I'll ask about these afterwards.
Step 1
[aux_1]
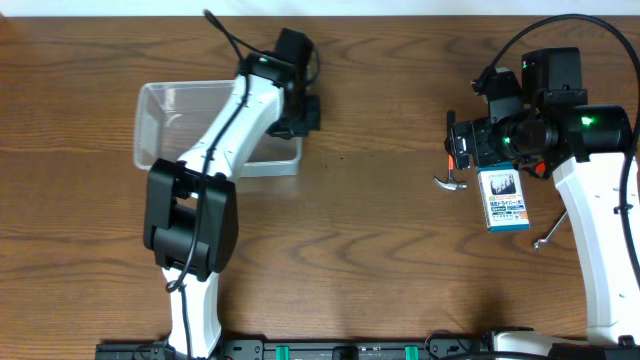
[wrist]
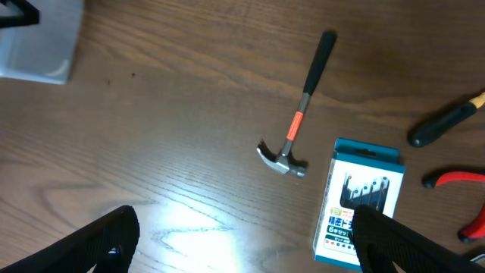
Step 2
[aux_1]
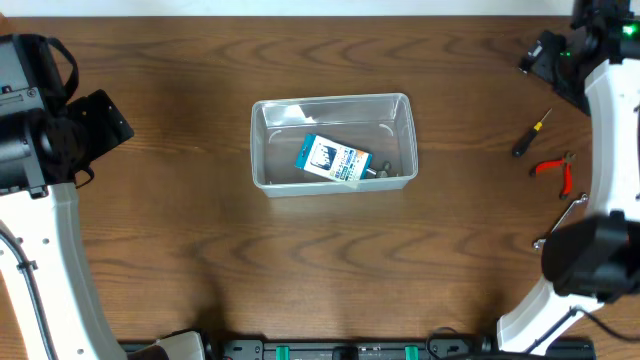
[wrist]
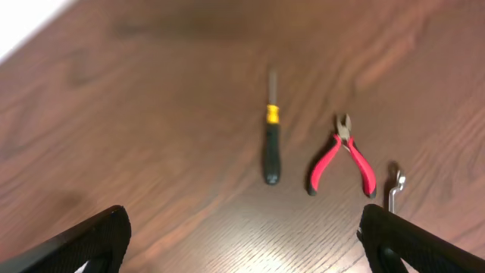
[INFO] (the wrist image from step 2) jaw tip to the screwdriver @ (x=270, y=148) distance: 8.5 inches
